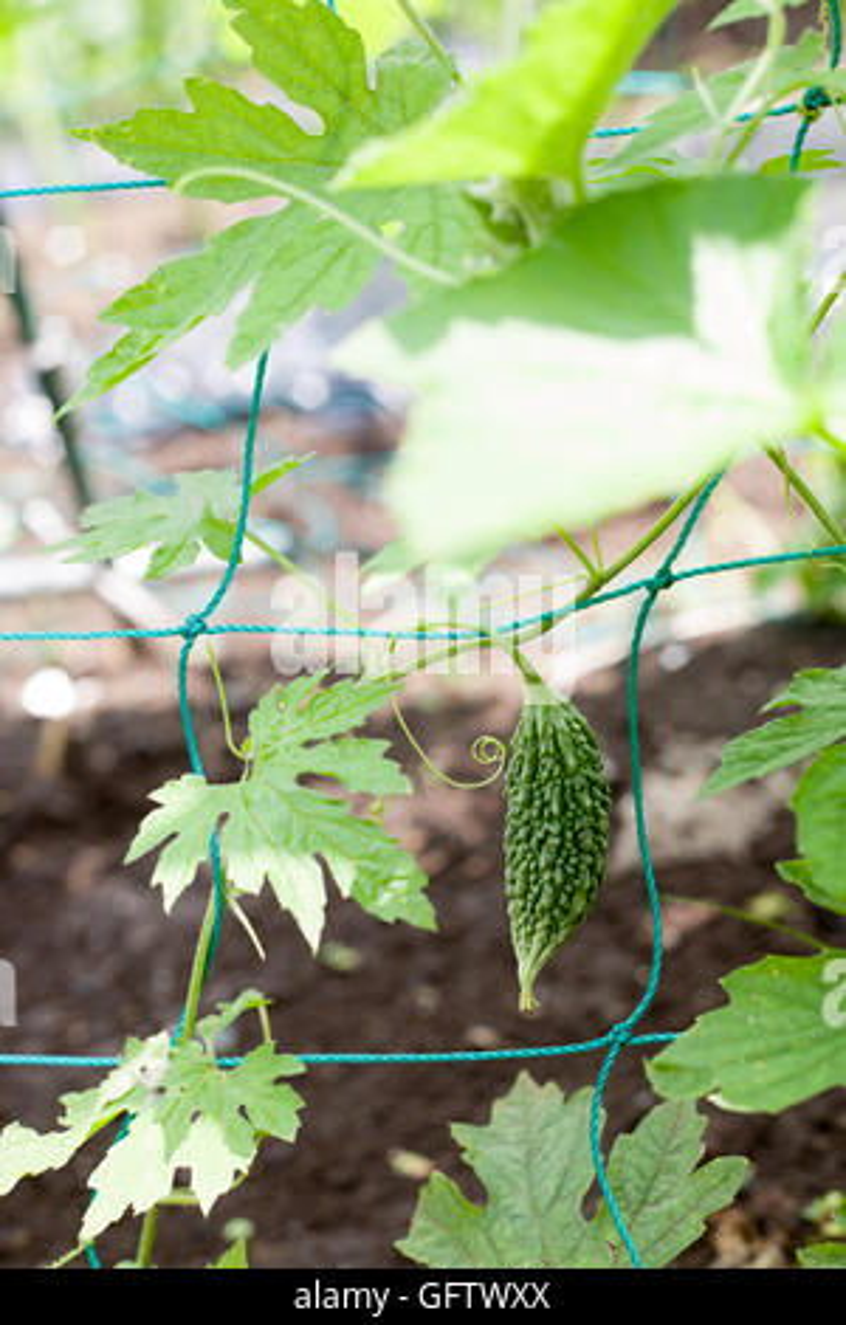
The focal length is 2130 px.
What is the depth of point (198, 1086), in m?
0.55
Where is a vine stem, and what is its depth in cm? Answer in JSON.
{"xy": [181, 1038], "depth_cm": 56.9}
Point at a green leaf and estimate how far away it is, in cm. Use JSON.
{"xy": [602, 365], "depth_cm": 38.4}
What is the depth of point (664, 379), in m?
0.38
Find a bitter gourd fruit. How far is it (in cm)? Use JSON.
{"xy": [551, 830], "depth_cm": 51.2}
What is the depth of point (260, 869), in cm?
51.8
